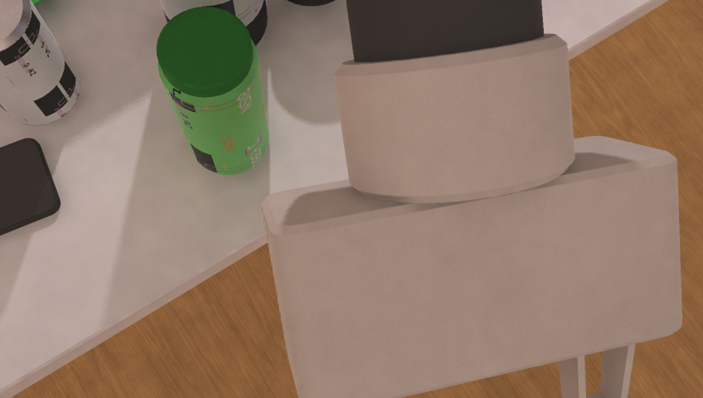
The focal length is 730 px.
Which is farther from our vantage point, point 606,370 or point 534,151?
point 606,370

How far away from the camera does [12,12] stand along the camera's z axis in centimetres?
50.6

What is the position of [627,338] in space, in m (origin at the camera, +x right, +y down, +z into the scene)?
(0.091, 0.046, 0.238)

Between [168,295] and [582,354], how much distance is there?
40.9cm

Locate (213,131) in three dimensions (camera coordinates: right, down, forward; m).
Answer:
(-0.098, -0.048, 0.515)

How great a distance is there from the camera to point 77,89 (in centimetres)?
61.1

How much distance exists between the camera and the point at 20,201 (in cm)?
58.0

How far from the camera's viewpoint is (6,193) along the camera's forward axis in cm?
58.1

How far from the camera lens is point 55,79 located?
1.865ft

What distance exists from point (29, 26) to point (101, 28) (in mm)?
136

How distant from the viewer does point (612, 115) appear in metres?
1.689

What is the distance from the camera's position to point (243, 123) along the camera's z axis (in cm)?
52.1

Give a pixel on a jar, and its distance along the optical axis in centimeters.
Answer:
[215, 88], 46.2 centimeters

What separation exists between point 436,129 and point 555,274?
0.208 feet

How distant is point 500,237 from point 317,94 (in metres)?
0.430

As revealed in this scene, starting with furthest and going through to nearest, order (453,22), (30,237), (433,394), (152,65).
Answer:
(433,394), (152,65), (30,237), (453,22)

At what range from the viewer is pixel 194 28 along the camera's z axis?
0.472 m

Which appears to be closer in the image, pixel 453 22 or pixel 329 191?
pixel 453 22
